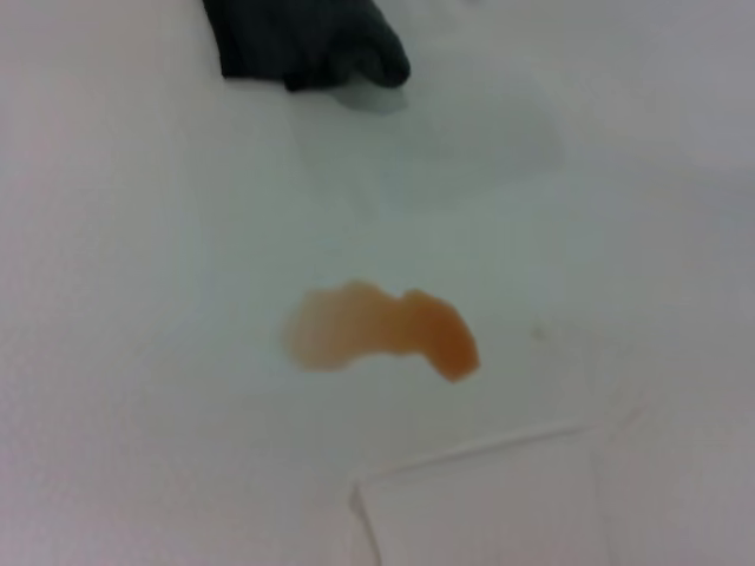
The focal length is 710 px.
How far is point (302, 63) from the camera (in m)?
0.283
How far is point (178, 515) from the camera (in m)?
0.213
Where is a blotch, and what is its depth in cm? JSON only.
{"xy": [385, 331], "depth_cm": 26.0}
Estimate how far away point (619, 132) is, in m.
0.346
